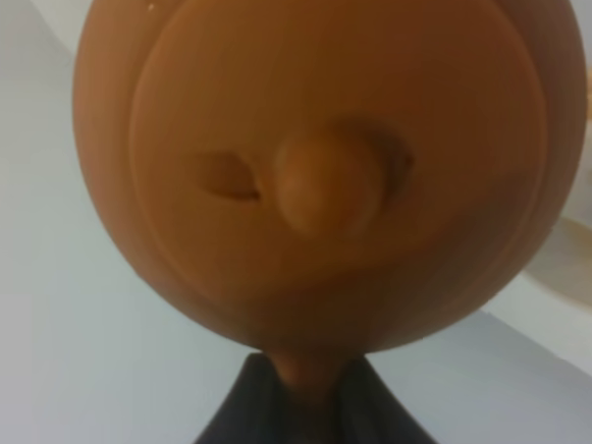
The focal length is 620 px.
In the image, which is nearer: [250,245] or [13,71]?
[250,245]

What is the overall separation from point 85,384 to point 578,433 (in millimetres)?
293

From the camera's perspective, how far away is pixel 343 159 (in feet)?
0.27

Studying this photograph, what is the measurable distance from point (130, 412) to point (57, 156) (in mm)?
179

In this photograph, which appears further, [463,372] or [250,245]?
[463,372]

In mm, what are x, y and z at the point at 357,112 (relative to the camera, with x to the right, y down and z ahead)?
(8, -14, 80)

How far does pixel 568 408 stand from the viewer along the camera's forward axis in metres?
0.32

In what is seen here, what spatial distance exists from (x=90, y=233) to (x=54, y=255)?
28 millimetres

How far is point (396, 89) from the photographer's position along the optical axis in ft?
0.26

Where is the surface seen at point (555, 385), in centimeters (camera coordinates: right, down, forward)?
(13.6, 8.6, 32.7)

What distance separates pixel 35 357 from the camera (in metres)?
0.41

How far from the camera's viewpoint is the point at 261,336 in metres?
0.10

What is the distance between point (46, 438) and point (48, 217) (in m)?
0.14

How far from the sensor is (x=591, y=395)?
32.0 centimetres

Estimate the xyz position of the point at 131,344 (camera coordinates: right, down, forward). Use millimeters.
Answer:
(-106, 79, 402)

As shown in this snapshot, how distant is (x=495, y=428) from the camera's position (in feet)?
1.09

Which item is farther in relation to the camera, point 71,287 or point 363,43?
point 71,287

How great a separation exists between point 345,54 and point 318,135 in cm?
1.1

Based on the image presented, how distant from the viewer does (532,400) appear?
0.33 m

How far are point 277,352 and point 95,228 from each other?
1.130 ft

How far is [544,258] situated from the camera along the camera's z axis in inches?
7.82
